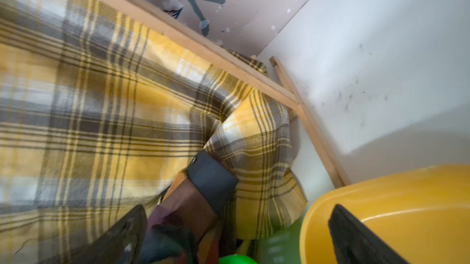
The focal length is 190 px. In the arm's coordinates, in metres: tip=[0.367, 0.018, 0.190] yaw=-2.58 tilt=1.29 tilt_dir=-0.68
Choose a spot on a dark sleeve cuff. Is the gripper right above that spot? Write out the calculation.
Dark sleeve cuff: at (212, 176)
Spot straight below the gripper: (371, 241)
Error right in the image: about -0.146 m
Error up in the image: about 0.076 m
Image right, in the arm's axes = (cos(yaw), sin(yaw)) = (cos(-2.58), sin(-2.58)) = (-0.846, -0.533)
Image up, in the arm's axes = (-sin(yaw), cos(yaw)) = (0.533, -0.846)
Move = error right * image right + error up * image up = -0.146 * (-0.846, -0.533) + 0.076 * (0.533, -0.846) = (0.164, 0.014) m
New position = tip + move = (0.367, 0.018) + (0.164, 0.014) = (0.531, 0.032) m
Distance to move = sqrt(0.164^2 + 0.014^2) = 0.165 m
Lined up (within 0.02 m)? 0.165 >= 0.02, so no
